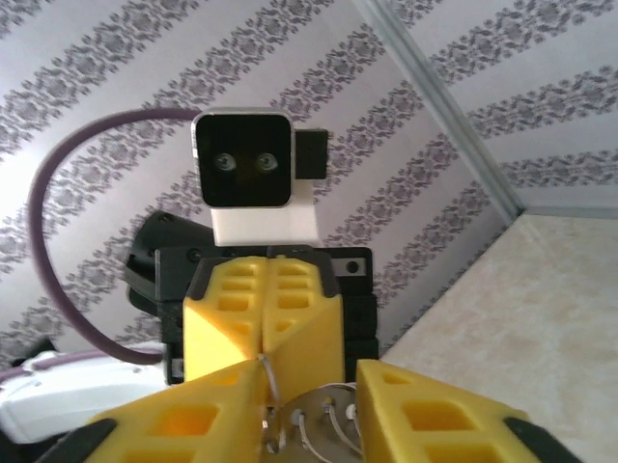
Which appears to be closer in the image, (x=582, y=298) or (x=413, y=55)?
(x=582, y=298)

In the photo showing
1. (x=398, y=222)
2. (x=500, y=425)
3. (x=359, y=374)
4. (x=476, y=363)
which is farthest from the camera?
(x=398, y=222)

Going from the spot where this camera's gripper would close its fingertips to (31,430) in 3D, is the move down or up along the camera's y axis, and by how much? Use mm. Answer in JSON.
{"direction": "down", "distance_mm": 126}

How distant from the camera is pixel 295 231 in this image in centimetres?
18.7

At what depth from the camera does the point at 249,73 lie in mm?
702

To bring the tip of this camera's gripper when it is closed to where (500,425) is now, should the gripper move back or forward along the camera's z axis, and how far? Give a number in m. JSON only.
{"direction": "back", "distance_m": 0.032}

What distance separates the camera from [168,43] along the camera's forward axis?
662 millimetres

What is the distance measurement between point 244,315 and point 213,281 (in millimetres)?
28

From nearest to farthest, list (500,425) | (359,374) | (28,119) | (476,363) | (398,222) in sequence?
(500,425)
(359,374)
(476,363)
(28,119)
(398,222)

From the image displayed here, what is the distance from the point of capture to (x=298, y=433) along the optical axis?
100mm

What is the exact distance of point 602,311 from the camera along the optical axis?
504 millimetres

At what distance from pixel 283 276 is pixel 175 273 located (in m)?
0.061

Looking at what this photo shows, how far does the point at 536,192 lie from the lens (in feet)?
2.563

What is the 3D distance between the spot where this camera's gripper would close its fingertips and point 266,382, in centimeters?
1.1

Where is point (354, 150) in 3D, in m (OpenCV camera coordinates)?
(0.092, -0.171, 0.770)

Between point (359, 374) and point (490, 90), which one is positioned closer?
point (359, 374)

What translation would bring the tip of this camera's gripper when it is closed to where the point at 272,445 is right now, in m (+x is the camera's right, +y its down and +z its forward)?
(-0.010, 0.019, 0.004)

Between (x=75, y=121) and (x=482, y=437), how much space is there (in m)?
0.753

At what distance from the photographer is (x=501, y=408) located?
6.7cm

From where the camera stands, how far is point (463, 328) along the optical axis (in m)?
0.657

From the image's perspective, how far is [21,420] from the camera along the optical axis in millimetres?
307

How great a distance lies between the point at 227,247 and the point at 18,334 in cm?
68.4

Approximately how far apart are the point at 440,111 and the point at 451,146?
0.080 metres

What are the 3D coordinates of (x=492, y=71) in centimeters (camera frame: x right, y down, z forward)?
(32.0, -28.6, 65.6)

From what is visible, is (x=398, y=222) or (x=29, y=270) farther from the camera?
(x=398, y=222)

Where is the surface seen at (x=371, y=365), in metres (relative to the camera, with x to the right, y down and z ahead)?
(0.014, 0.029, 0.086)

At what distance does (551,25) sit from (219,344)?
0.644 meters
